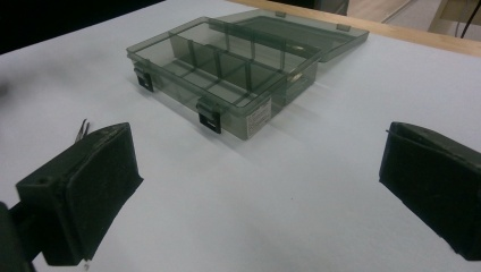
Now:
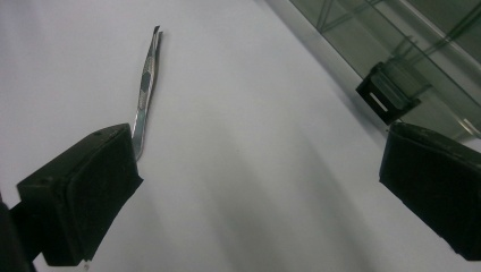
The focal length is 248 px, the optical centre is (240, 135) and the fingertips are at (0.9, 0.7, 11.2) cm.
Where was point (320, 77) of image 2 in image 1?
[184, 123]
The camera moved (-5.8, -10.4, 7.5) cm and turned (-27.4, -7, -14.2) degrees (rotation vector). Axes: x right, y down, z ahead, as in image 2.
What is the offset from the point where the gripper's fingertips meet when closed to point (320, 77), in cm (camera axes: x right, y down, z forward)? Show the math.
In image 1: (184, 123)
Lens distortion: small
Without the rotation = (184, 123) rotated by (27.4, 7, 14.2) degrees = (230, -19)
Shift in y = -19 − 77 = -96 px
Pixels from centre = -19 − 135 = -154 px
Depth = (focal length × move down − pixels from centre × move ahead) / shift = (248 × (-10.4) − (-154) × 7.5) / (-96) = (-2579.2 − (-1155)) / (-96) = -1424.2 / (-96) = 14.8 cm
Right of the camera = (x − centre x) × depth / focal length = (320 − 240) × 14.8 / 248 = 4.8 cm
Down from the camera = (y − centre y) × depth / focal length = (77 − 135) × 14.8 / 248 = -3.5 cm
Offset = (right, down, depth) − fingertips = (4.8, -3.5, 14.8) − (0.9, 0.7, 11.2) = (3.9, -4.2, 3.6) cm
Between the fingers? no
